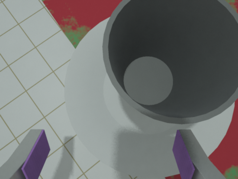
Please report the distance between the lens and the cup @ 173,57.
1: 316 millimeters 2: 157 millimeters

2: 157 millimeters

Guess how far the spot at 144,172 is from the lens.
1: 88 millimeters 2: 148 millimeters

2: 148 millimeters

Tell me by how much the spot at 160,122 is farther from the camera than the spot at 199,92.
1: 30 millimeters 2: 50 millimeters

2: 50 millimeters

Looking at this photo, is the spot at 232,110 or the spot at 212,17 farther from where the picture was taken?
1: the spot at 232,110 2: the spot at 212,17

1: the spot at 232,110

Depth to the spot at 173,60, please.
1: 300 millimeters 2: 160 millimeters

2: 160 millimeters

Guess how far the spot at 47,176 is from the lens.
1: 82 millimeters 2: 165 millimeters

2: 165 millimeters

